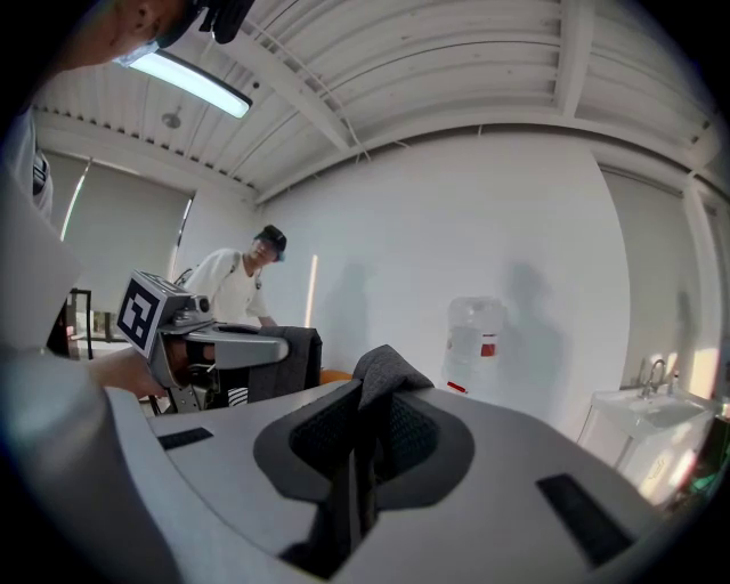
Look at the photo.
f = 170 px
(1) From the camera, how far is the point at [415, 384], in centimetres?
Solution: Roughly 8.9 cm from the viewpoint.
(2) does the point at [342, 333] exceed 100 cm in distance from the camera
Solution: yes
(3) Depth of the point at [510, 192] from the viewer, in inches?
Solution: I'd say 33.6 in.
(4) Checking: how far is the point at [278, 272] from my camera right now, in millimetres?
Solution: The camera is 1894 mm from the point at [278, 272].
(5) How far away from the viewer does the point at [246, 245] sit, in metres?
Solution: Roughly 2.288 m.
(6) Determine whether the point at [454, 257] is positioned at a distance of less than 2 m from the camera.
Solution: yes
